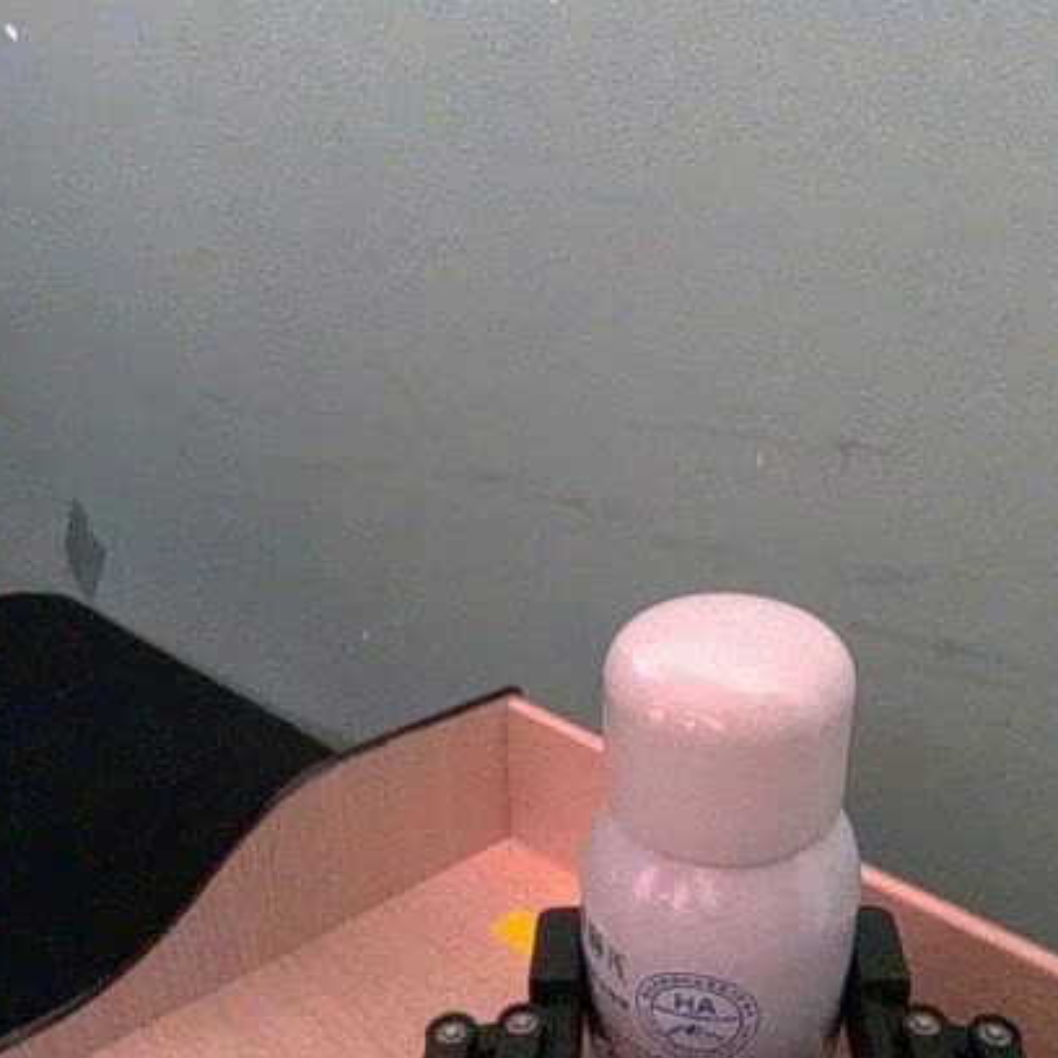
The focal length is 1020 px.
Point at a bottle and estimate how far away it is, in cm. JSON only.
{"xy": [722, 854], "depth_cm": 13.1}
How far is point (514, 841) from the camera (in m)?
0.35
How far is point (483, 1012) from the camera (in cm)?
28.0
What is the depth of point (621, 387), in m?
0.38
